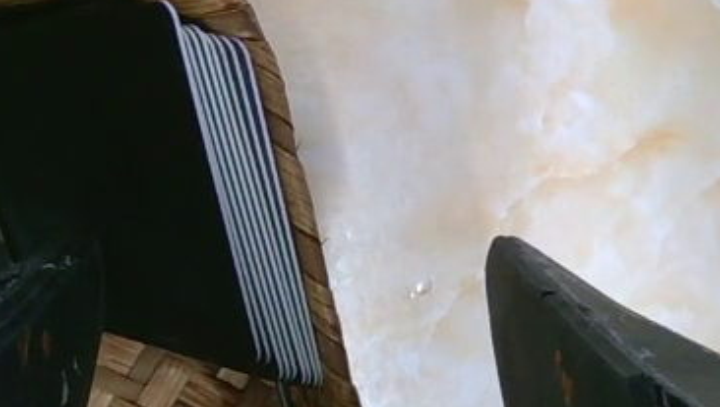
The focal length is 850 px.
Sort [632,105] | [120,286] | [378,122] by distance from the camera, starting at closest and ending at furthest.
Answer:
[120,286] < [378,122] < [632,105]

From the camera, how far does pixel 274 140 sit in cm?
11.7

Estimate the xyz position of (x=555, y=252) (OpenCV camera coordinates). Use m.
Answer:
(0.051, 0.012, 0.227)

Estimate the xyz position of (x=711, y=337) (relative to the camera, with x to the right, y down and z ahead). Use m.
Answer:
(0.098, 0.037, 0.247)

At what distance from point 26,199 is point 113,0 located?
0.209 ft

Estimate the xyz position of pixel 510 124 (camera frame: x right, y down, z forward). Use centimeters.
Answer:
(3.8, -2.0, 21.6)

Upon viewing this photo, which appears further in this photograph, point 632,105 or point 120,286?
point 632,105

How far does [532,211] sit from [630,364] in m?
0.133

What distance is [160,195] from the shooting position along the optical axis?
5.03 inches

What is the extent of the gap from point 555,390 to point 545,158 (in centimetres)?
11.9

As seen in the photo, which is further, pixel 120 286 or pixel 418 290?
pixel 418 290

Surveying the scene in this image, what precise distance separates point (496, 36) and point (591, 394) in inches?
5.16

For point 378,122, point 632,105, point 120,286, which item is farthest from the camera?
point 632,105

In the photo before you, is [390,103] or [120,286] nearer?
[120,286]

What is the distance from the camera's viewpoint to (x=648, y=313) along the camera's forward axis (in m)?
0.239

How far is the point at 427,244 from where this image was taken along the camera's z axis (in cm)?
21.5

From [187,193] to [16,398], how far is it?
36mm

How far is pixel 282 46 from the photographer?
19.5cm

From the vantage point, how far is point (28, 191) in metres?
0.162

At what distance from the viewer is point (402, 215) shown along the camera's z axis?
0.212m

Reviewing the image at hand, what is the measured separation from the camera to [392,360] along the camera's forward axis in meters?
0.218

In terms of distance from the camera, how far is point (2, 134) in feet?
0.530
